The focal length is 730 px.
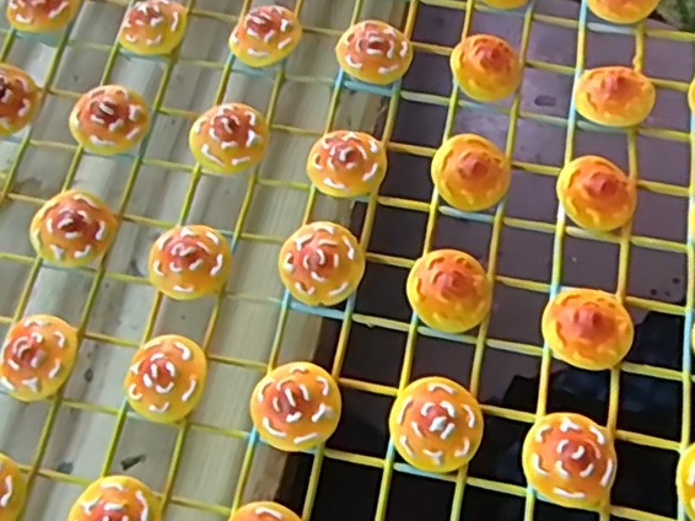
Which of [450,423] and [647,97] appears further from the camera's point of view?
[647,97]

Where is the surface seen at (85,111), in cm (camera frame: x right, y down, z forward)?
(-6.9, -3.9, 19.2)

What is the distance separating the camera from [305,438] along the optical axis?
162mm

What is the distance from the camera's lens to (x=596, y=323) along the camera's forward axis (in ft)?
0.544

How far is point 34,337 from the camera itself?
17.1cm

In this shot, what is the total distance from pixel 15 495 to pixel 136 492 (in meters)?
0.028

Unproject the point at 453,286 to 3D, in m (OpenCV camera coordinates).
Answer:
(0.025, 0.006, 0.171)

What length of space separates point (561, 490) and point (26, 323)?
128mm

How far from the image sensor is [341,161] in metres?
0.184

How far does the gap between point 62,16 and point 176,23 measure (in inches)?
1.31

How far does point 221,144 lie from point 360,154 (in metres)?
0.036

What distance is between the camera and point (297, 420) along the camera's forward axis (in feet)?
0.530

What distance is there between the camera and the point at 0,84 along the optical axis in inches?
7.65

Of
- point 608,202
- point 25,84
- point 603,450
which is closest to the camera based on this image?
point 603,450

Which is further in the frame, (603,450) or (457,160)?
(457,160)

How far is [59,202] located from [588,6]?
0.154 metres

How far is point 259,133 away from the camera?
0.191 m

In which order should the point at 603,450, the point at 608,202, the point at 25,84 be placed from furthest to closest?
the point at 25,84
the point at 608,202
the point at 603,450

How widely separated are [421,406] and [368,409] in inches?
0.56

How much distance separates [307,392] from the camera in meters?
0.164

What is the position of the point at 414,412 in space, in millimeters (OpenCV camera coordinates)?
(15, 34, 163)

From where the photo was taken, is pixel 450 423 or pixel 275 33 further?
pixel 275 33

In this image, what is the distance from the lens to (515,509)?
0.530ft
